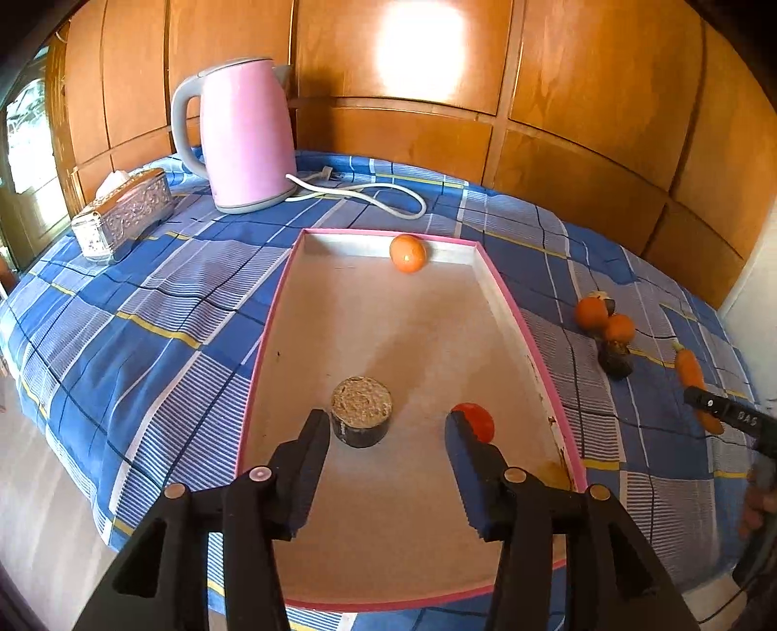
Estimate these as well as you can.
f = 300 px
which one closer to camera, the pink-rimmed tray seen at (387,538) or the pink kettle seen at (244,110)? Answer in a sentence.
Pretty sure it's the pink-rimmed tray.
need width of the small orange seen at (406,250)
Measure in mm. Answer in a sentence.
It measures about 35 mm.
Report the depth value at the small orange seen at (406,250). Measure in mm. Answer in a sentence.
That's 278 mm.
